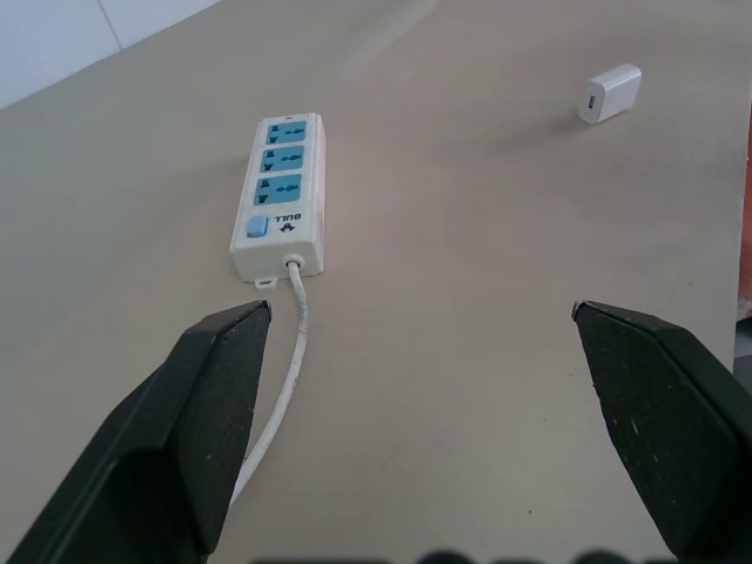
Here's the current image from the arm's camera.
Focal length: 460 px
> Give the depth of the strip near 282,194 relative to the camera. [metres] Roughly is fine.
About 0.32 m from the camera.
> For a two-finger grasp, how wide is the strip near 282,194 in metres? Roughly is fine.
roughly 0.06 m
